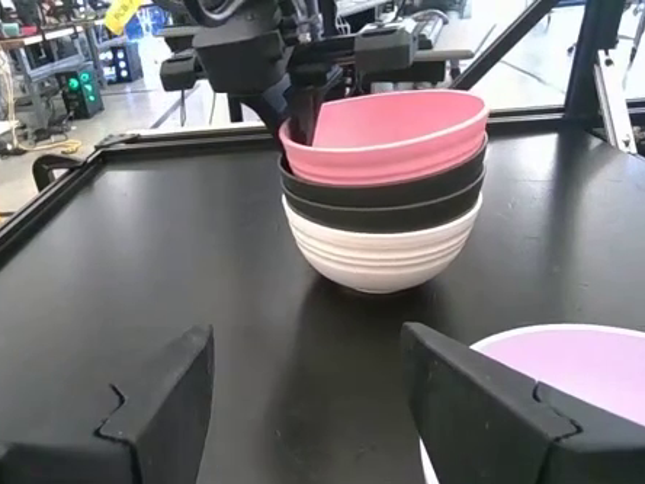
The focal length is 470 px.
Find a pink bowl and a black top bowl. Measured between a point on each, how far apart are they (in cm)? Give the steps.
Pink bowl: pixel (387, 151), depth ≈ 27.7 cm
Black top bowl: pixel (400, 218), depth ≈ 29.6 cm
Difference across the image ≈ 4.0 cm
Depth difference = 29.6 − 27.7 = 1.9 cm
Straight-line distance = √(difference across the image² + depth difference²) = √(4.0² + 1.9²) = 4.4 cm
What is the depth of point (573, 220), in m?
0.453
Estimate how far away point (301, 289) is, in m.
0.400
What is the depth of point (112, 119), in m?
4.304
